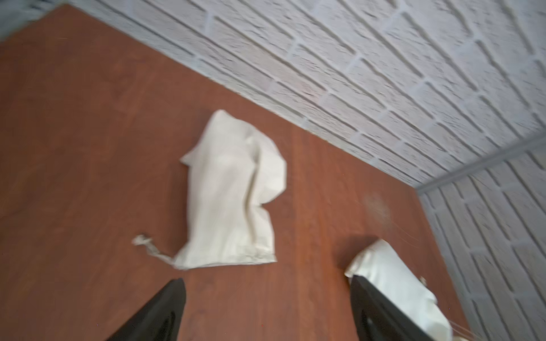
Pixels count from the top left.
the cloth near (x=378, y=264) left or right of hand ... Right
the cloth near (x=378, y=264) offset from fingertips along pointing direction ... 7.5 in
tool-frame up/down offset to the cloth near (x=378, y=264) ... Down 8.5 in
